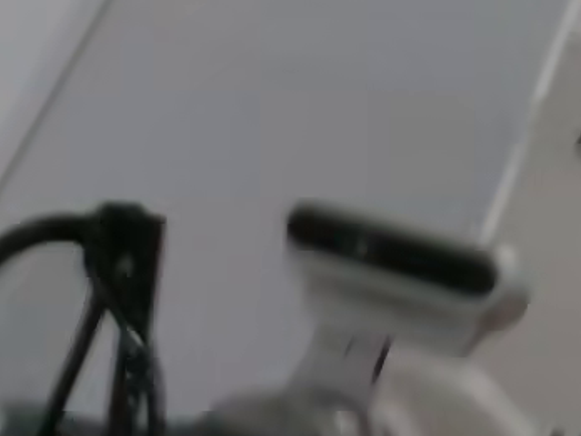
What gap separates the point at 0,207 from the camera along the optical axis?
0.880 m

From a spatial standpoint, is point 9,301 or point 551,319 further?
point 551,319

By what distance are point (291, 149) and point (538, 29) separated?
9.91 inches

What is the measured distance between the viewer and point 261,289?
843 millimetres

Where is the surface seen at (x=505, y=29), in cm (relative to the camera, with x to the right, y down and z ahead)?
(19.5, -17.2, 90.8)

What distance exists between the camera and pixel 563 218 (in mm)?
1977

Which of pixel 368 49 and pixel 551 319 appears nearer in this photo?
pixel 368 49

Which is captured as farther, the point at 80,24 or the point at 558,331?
the point at 558,331

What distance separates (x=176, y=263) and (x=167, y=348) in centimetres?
7.1

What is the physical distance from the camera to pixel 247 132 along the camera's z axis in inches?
35.03

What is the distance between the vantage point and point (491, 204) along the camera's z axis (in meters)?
0.855

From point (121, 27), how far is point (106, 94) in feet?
0.220

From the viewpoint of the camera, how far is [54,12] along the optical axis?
2.869 feet

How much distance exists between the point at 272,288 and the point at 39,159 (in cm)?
23.3

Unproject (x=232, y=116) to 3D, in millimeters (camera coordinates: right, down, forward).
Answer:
(-51, -90, 895)

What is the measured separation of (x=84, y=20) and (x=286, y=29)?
0.182 meters

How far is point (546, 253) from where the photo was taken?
1.952m

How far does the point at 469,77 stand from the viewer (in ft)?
2.930

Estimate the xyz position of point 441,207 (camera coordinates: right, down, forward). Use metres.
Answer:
(0.128, -0.008, 0.855)

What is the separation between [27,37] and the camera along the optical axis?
2.795 feet

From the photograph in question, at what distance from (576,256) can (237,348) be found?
1.265 m
